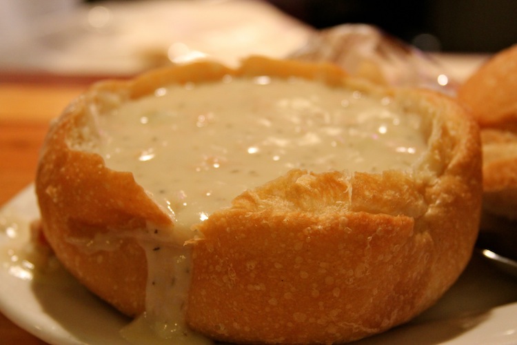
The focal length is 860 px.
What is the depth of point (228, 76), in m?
0.368
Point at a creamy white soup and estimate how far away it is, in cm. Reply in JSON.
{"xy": [240, 156], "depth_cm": 29.3}
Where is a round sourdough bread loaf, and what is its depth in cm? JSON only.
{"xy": [263, 202], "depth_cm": 26.0}
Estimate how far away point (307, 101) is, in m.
0.341
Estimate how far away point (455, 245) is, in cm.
27.8
